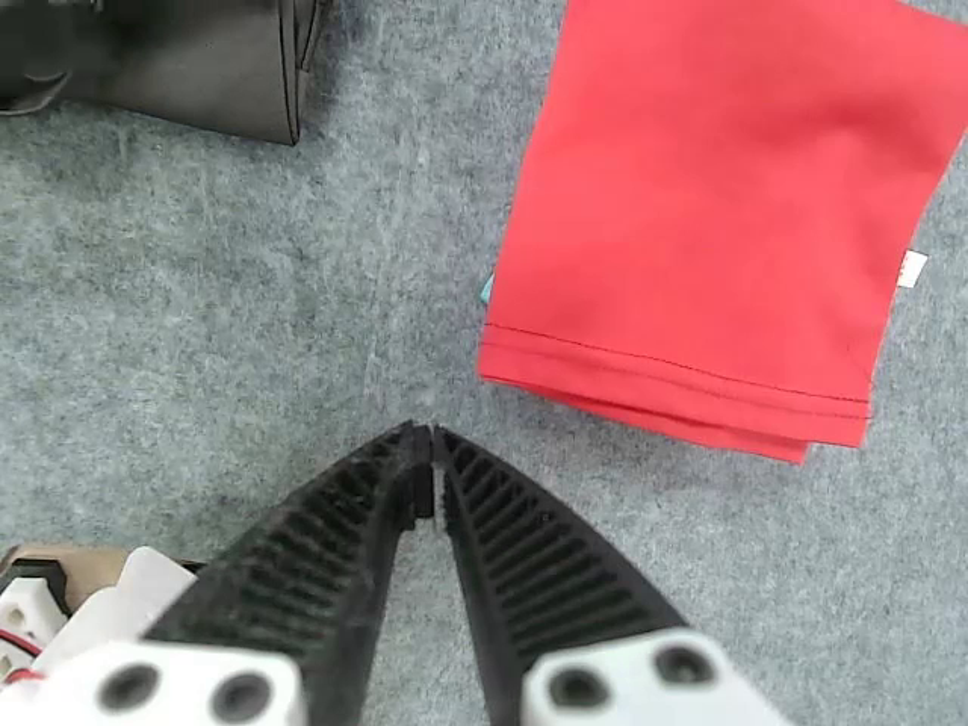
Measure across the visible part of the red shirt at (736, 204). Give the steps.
Real size ≈ 14.4 cm
Edges: (527, 145), (904, 252)
Size in the image = √((904 − 527)² + (252 − 145)²) = 392 px
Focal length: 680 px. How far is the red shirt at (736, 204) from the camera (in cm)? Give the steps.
Depth = focal length × real size / size in the image = 680 × 14.4 / 392 = 25.0 cm
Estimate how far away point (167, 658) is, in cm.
7.3
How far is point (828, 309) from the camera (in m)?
0.256
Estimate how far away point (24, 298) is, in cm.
23.8
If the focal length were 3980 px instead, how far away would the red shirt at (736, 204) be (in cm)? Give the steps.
Depth = focal length × real size / size in the image = 3980 × 14.4 / 392 = 146.2 cm
